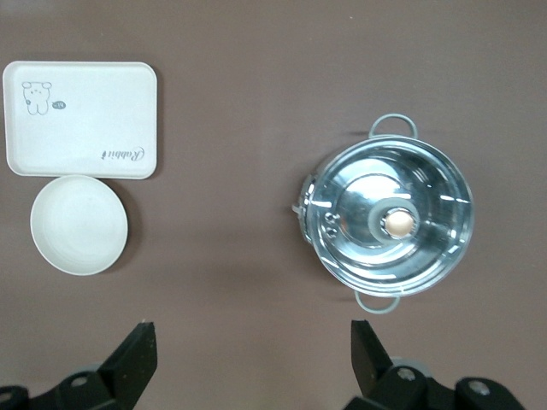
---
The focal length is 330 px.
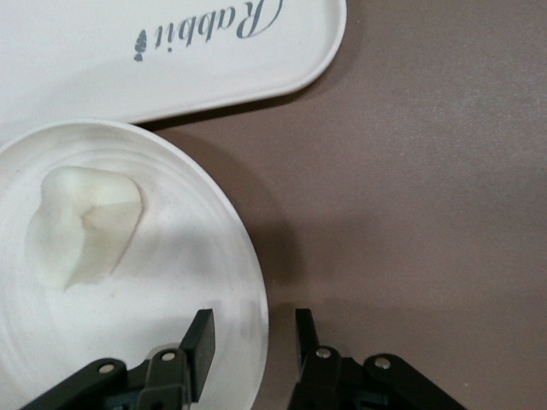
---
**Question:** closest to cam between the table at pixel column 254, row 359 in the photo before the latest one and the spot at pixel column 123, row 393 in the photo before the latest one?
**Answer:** spot at pixel column 123, row 393 in the photo before the latest one

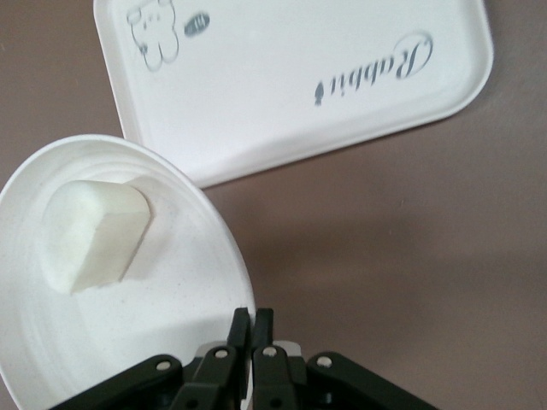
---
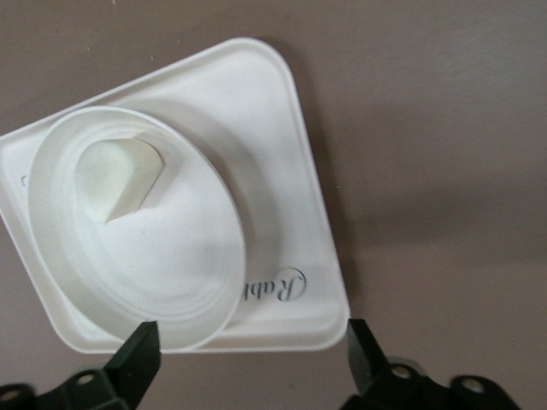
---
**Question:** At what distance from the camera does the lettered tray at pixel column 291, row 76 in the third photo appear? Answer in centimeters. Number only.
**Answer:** 26

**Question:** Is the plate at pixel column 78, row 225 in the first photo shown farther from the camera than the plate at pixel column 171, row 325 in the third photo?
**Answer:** Yes

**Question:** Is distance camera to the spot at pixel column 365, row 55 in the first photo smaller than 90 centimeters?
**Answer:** Yes

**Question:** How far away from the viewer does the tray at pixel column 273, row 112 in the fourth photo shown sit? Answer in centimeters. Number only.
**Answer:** 21

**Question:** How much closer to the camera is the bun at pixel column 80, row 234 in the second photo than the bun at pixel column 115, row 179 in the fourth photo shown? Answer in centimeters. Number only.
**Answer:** 5

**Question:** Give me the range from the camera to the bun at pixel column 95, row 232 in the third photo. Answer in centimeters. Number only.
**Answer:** 20

